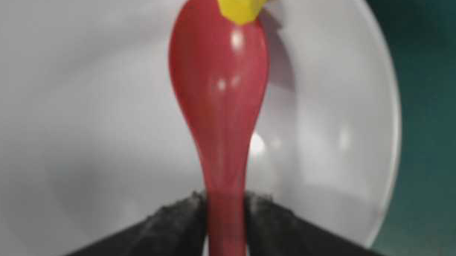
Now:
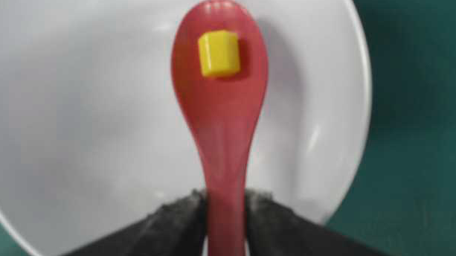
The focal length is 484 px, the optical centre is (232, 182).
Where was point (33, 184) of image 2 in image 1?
[39, 233]
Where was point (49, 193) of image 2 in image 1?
[55, 238]
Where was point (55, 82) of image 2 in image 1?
[53, 125]
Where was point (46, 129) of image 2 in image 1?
[48, 174]
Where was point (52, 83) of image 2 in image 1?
[50, 128]
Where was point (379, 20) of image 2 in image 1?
[405, 51]
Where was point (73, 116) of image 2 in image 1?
[74, 154]
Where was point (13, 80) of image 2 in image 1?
[8, 136]
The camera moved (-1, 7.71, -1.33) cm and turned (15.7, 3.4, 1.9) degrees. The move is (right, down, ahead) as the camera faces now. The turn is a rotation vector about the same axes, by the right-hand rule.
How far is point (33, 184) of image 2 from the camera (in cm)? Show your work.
In image 1: (39, 233)
Lens distortion: small
Corrected for the turn = (39, 233) rotated by (-15.7, -3.4, -1.9) degrees = (-7, 386)
Shift in y = 386 - 184 = 202 px
Pixels from centre = 386 - 182 = 204 px
Depth = (focal length × move down - pixels from centre × move ahead) / shift = (484 × 7.71 - 204 × (-1.33)) / 202 = (3731.64 - (-271.32)) / 202 = 4002.96 / 202 = 19.8 cm
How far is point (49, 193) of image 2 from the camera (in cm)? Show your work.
In image 1: (55, 238)
Lens distortion: small
Corrected for the turn = (55, 238) rotated by (-15.7, -3.4, -1.9) degrees = (11, 391)
Shift in y = 391 - 193 = 198 px
Pixels from centre = 391 - 182 = 209 px
Depth = (focal length × move down - pixels from centre × move ahead) / shift = (484 × 7.71 - 209 × (-1.33)) / 198 = (3731.64 - (-277.97)) / 198 = 4009.61 / 198 = 20.3 cm
